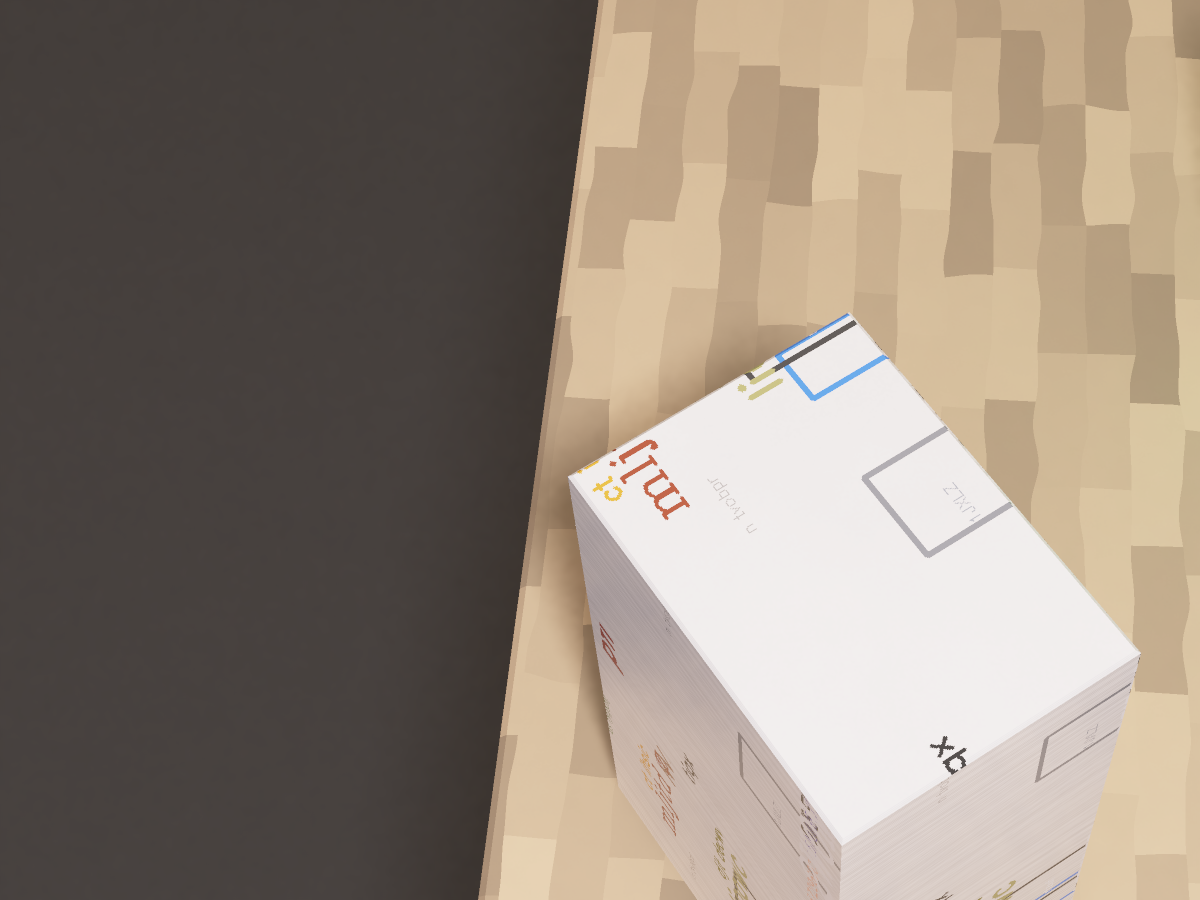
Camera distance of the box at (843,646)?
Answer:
46.0 cm
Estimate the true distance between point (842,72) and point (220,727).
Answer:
76.6 cm
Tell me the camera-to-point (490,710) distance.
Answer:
138.2 cm
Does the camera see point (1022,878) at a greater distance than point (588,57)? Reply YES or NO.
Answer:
NO
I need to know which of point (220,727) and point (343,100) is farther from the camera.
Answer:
Point (343,100)
